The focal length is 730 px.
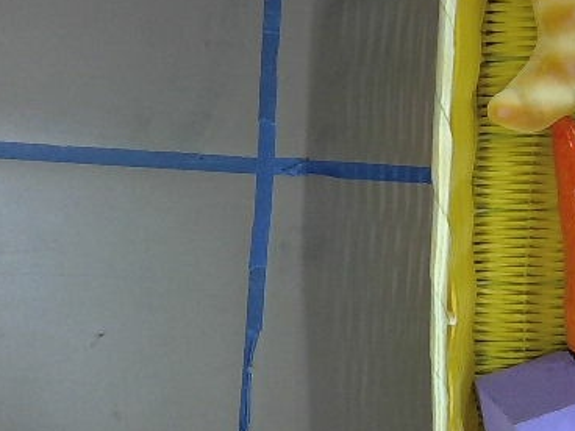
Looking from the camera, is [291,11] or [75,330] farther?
[75,330]

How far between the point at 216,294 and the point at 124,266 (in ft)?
0.185

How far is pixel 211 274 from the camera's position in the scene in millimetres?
428

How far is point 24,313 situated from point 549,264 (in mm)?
311

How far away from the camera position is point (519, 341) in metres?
0.427

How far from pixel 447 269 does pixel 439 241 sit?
15mm

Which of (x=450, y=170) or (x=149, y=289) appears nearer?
(x=450, y=170)

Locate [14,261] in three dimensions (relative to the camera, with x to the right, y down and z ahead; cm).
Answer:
(-15.9, 2.7, 42.5)

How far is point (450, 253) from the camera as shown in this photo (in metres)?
0.362

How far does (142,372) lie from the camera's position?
1.433 ft

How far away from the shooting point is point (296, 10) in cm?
40.6

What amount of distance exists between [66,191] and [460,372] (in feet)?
0.801

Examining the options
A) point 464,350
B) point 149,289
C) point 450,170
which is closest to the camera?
point 450,170

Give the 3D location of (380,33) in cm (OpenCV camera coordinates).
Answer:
(5.2, -10.2, 40.9)

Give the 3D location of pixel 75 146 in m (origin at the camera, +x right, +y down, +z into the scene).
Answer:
(-0.120, -0.040, 0.415)

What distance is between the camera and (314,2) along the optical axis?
1.329ft

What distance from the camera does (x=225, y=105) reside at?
0.413 meters

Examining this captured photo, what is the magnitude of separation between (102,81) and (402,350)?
9.27 inches

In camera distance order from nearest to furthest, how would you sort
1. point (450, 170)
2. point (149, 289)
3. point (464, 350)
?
point (450, 170), point (464, 350), point (149, 289)

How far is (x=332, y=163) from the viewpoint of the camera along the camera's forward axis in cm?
41.9

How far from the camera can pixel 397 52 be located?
0.410 m

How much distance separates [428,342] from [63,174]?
9.34 inches
